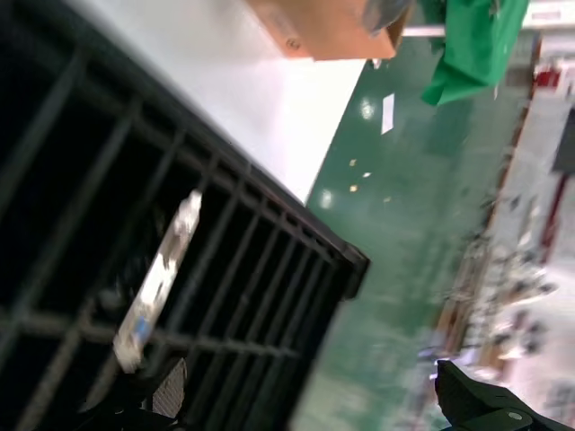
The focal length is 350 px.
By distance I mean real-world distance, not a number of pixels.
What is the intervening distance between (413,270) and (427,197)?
0.887 metres

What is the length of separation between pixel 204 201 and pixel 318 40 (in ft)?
0.882

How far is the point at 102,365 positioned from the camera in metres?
0.257

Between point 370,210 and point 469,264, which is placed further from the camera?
point 469,264

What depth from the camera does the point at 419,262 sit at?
165.54 inches

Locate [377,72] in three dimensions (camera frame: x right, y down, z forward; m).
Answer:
(0.568, -0.936, 2.253)

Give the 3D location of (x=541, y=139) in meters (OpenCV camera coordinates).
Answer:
(4.449, -1.383, 6.151)

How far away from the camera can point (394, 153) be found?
2811 millimetres

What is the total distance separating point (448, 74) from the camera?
1824mm

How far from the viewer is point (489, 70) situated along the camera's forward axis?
1.651 metres

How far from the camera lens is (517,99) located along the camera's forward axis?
628.6 cm

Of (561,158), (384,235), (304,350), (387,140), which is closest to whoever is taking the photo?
(304,350)

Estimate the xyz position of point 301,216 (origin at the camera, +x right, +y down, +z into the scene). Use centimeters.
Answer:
(1.3, -0.1, 37.5)

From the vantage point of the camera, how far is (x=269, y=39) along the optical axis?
0.476 meters

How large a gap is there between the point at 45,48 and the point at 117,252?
133 mm

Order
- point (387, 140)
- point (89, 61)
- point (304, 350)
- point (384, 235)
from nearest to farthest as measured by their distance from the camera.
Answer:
1. point (89, 61)
2. point (304, 350)
3. point (387, 140)
4. point (384, 235)

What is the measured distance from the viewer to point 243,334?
1.277ft

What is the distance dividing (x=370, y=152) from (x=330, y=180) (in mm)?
520

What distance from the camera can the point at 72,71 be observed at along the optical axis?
19.9 centimetres

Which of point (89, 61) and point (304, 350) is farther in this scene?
point (304, 350)

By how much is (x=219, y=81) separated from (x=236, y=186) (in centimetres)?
18.2

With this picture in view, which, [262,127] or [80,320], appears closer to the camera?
[80,320]

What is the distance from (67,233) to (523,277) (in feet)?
22.213
